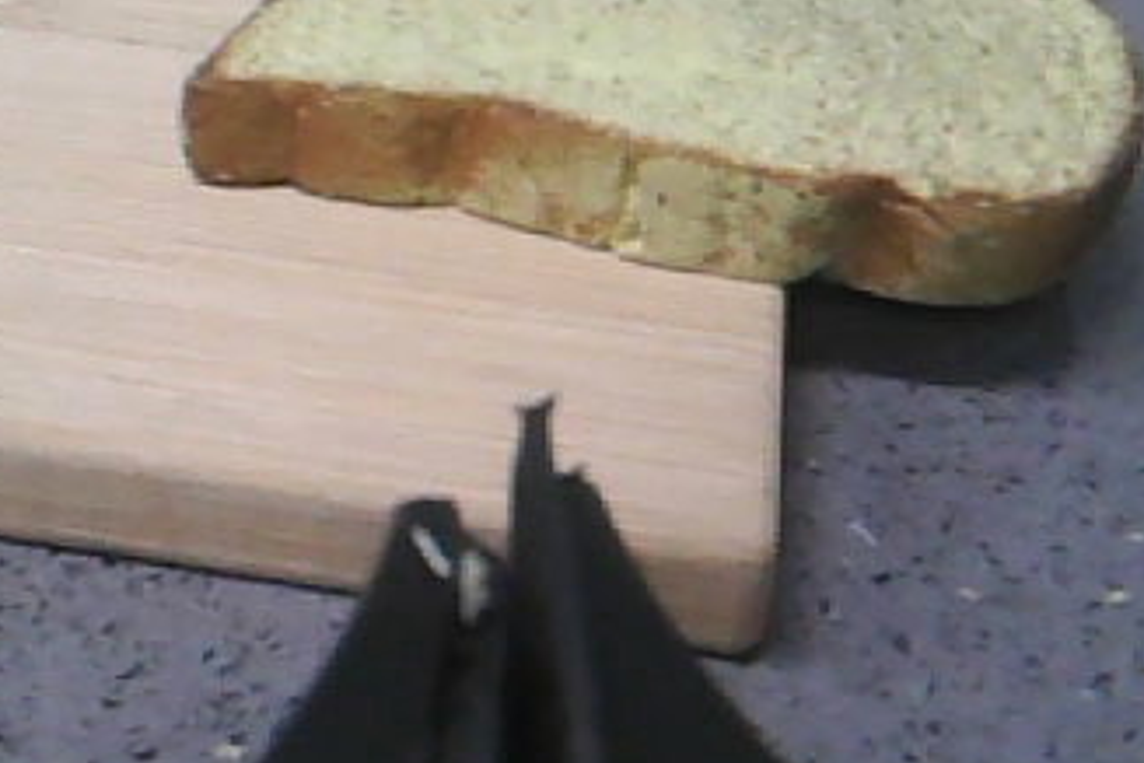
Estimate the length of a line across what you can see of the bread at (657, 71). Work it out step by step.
Real size: about 14.1 cm
Edge pixels: (257, 10), (1139, 146)
Size in the image = sqrt((1139 - 257)^2 + (146 - 10)^2) = 892 px
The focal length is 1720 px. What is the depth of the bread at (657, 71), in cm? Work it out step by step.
Depth = focal length * real size / size in the image = 1720 * 14.1 / 892 = 27.2 cm
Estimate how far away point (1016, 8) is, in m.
0.307
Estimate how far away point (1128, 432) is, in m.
0.254
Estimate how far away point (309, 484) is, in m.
0.211
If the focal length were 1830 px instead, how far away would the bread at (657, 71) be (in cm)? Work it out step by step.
Depth = focal length * real size / size in the image = 1830 * 14.1 / 892 = 28.9 cm
